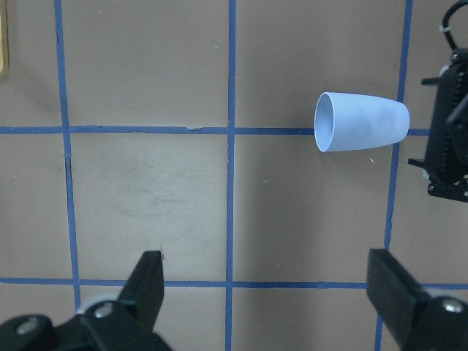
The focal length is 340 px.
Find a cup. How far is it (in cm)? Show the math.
Location: (352, 121)
Endpoints: (314, 122), (409, 122)
Apparent span = 409 - 314 = 95 px
Real span ≈ 11.8 cm
Depth = focal length × real span / apparent span = 340 × 11.8 / 95 = 42.2 cm
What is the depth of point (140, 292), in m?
0.114
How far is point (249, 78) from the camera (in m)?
0.478
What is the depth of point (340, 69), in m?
0.476
